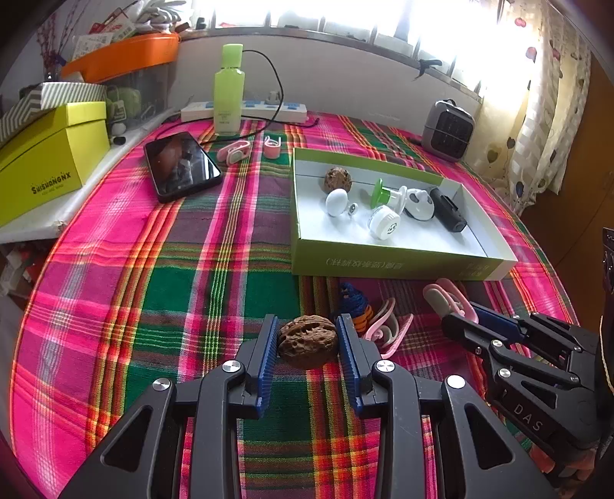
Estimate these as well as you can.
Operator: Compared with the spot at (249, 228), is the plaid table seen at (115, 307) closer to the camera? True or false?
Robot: true
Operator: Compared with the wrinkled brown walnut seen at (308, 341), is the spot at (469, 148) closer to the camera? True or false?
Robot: false
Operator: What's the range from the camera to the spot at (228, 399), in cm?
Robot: 6.4 cm
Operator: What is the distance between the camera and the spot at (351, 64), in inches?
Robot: 17.9 in
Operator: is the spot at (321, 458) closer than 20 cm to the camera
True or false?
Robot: true
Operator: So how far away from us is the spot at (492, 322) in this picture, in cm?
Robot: 12.9 cm
